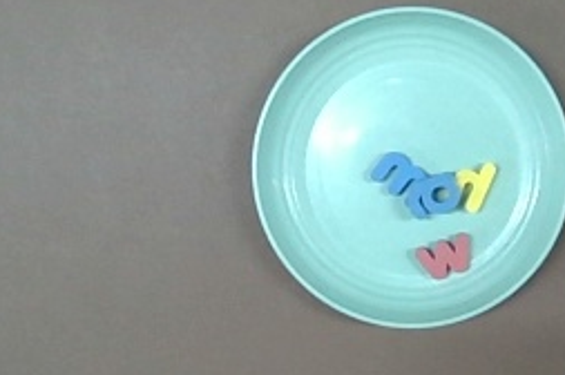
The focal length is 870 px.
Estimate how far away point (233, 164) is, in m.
0.567
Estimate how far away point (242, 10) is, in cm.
55.7
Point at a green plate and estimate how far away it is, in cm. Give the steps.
Location: (420, 83)
Edges: (413, 7), (413, 327)
Span in pixels = 327 - 7 = 320 px
Actual span ≈ 19.9 cm
Depth = focal length · actual span / span in pixels = 870 · 19.9 / 320 = 54.1 cm
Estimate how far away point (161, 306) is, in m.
0.579
